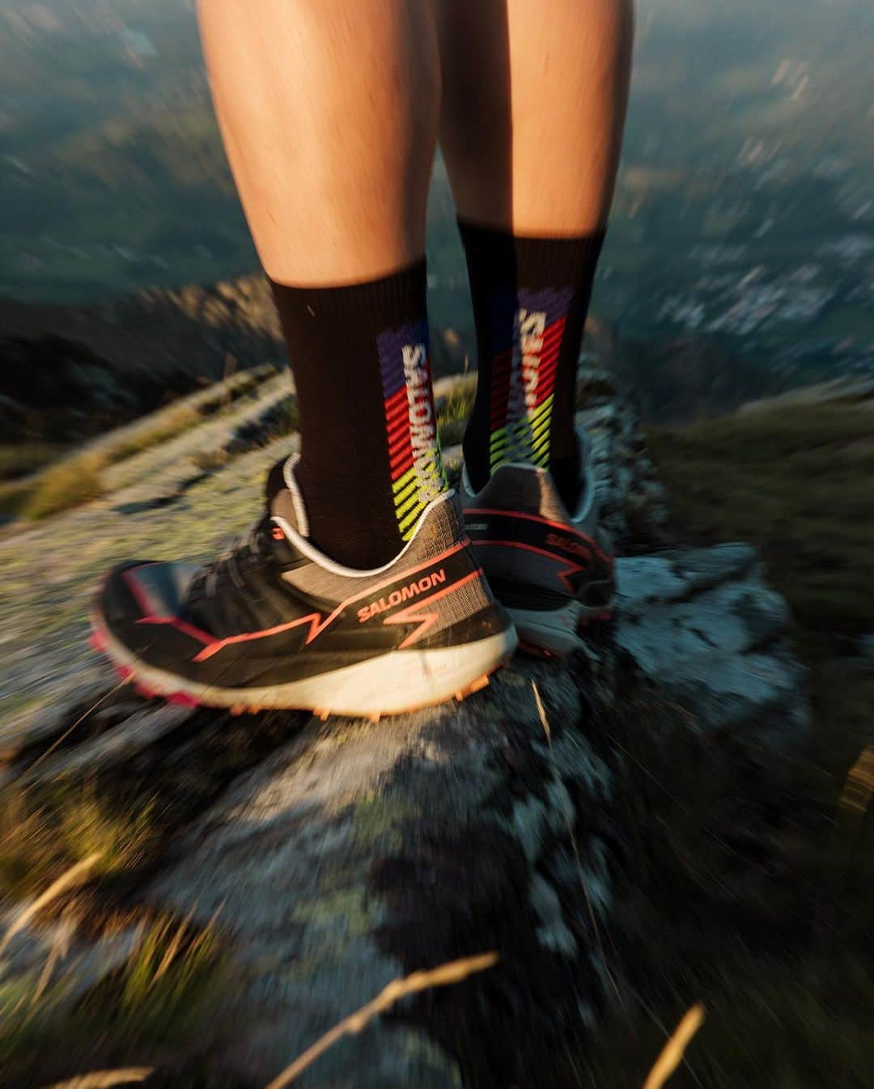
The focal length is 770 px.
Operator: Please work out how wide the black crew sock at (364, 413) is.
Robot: The black crew sock at (364, 413) is roughly 0.089 m across.
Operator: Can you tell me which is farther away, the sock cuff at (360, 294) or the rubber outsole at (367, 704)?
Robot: Between the sock cuff at (360, 294) and the rubber outsole at (367, 704), the greater distance from the camera belongs to the rubber outsole.
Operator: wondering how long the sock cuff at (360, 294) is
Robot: Tip to tip, the sock cuff at (360, 294) measures about 0.092 m.
